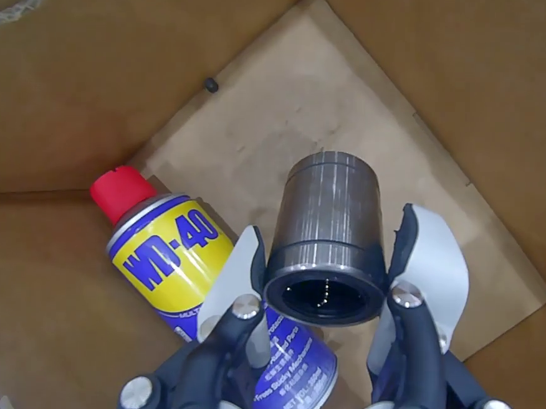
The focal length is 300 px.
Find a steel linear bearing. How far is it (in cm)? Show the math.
Position in the image: (330, 193)
Opposite edges: (317, 324), (351, 154)
Size in pixels = sqrt((351 - 317)^2 + (324 - 154)^2) = 173 px
Actual size: about 7.3 cm
Depth = focal length * actual size / size in pixels = 300 * 7.3 / 173 = 12.7 cm
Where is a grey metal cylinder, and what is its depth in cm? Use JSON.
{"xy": [330, 236], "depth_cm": 10.4}
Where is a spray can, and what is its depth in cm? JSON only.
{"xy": [165, 243], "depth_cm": 16.7}
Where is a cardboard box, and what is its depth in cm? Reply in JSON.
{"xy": [455, 68], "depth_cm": 13.9}
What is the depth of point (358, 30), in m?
0.19
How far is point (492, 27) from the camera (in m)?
0.10
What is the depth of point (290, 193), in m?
0.12
